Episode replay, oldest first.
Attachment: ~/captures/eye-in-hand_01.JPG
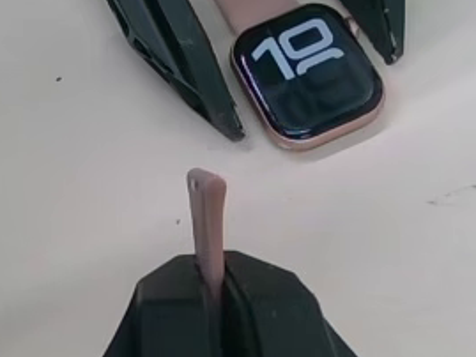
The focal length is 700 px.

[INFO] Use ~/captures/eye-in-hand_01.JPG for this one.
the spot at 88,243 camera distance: 187 millimetres
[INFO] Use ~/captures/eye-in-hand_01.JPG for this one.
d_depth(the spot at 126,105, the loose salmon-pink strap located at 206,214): 116 millimetres
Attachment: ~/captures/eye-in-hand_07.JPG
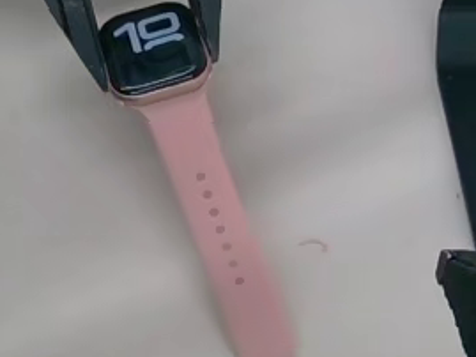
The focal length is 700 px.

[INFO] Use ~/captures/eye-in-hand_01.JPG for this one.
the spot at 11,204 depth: 195 millimetres
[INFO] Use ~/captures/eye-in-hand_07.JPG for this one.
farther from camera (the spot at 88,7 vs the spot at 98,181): The spot at 98,181
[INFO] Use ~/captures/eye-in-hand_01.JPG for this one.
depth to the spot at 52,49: 219 millimetres
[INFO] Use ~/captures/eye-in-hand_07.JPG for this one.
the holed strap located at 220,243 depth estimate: 261 millimetres
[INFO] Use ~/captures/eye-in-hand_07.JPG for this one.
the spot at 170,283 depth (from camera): 259 millimetres
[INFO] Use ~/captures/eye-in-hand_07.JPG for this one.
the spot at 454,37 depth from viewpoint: 327 millimetres
